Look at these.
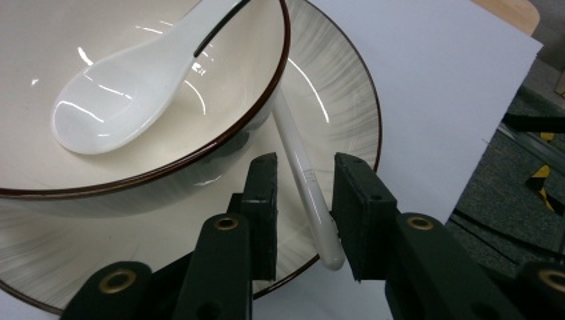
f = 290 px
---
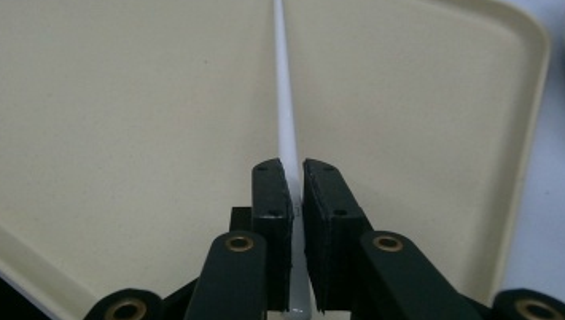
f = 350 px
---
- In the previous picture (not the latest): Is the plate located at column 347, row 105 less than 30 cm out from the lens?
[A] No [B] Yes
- B
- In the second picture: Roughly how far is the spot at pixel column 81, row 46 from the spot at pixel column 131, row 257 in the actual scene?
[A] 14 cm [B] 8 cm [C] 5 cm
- A
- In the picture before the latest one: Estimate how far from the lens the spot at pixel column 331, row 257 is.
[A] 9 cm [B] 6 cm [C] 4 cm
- A
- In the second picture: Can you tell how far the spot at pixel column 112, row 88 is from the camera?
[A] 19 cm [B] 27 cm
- A
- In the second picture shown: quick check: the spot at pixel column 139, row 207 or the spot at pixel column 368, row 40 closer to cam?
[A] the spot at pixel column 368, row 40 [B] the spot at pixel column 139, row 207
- B
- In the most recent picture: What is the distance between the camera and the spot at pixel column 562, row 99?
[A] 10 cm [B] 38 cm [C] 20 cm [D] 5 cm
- C
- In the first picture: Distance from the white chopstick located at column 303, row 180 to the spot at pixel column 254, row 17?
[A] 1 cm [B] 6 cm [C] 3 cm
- B
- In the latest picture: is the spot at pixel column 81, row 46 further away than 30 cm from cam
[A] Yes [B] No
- B
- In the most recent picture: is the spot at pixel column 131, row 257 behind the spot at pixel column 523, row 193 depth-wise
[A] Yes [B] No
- B
